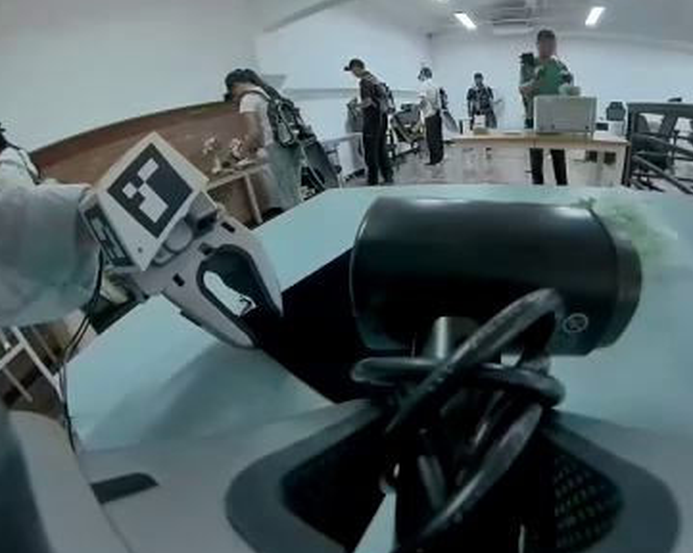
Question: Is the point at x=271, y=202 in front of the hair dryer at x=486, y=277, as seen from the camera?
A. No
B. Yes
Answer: A. No

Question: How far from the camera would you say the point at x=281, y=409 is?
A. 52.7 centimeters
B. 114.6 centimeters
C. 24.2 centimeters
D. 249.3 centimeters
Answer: C. 24.2 centimeters

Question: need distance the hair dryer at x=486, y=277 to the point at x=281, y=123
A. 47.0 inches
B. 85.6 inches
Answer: B. 85.6 inches

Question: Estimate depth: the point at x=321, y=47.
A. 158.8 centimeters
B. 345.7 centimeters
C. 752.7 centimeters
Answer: B. 345.7 centimeters

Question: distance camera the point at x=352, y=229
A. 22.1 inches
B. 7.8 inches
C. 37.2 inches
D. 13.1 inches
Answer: A. 22.1 inches

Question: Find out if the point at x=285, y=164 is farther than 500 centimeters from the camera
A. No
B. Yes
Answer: A. No

